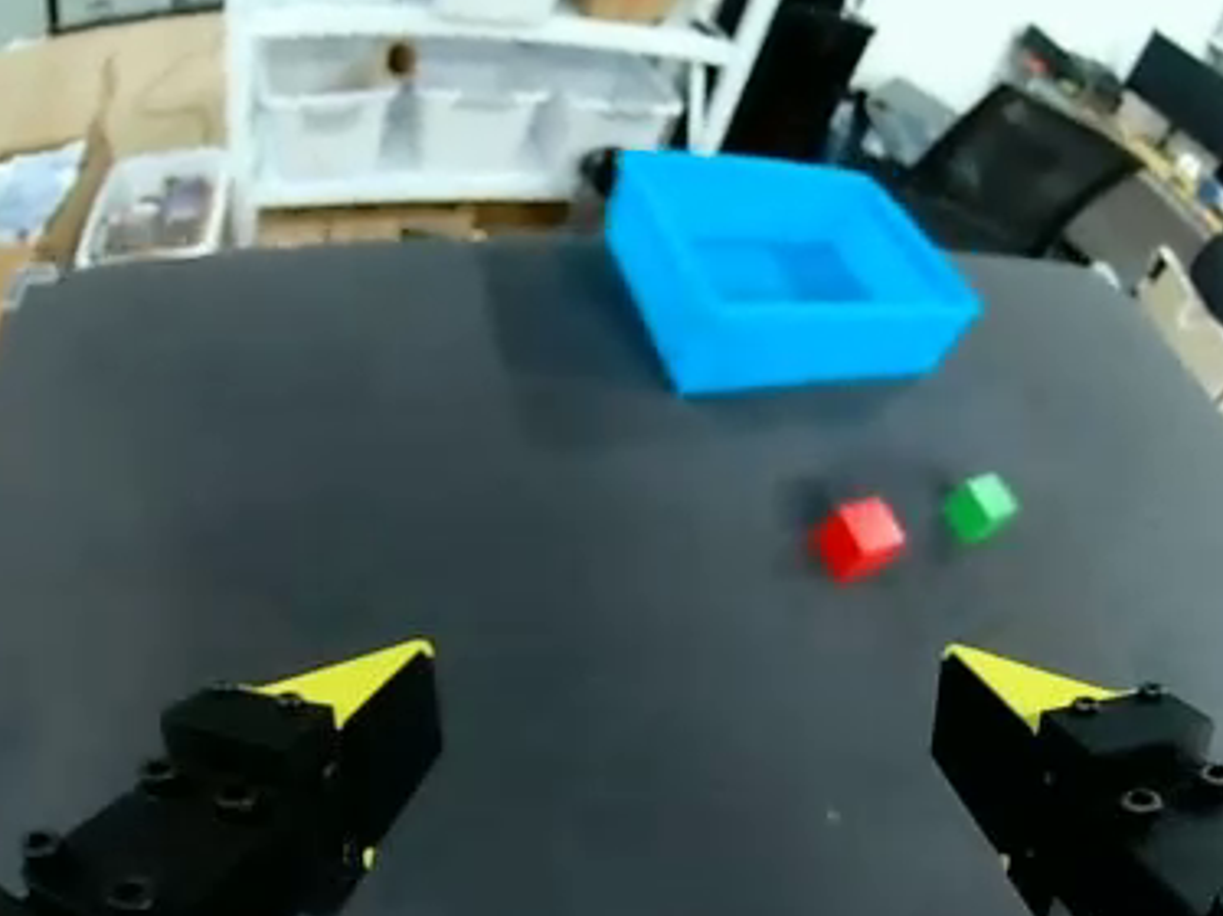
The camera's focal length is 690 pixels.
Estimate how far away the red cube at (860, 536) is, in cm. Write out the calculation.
Actual span ~ 4.5 cm
Opposite edges: (821, 559), (895, 517)
Apparent span = sqrt((895 - 821)**2 + (559 - 517)**2) = 85 px
Distance from the camera = focal length * actual span / apparent span = 690 * 4.5 / 85 = 36.5 cm
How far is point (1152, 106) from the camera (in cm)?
234.3
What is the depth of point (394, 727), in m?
0.092
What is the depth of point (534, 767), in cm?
24.0
